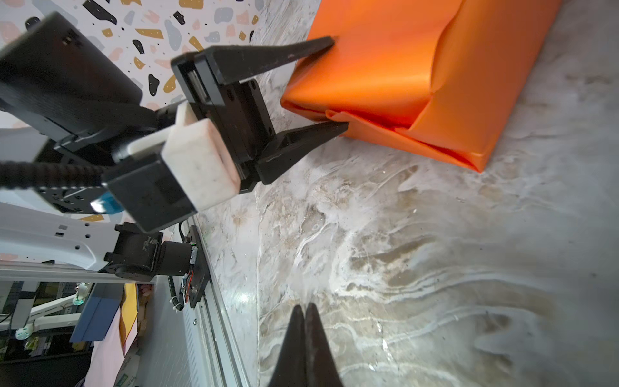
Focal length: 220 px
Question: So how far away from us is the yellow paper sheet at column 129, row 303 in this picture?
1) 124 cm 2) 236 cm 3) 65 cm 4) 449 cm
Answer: 3

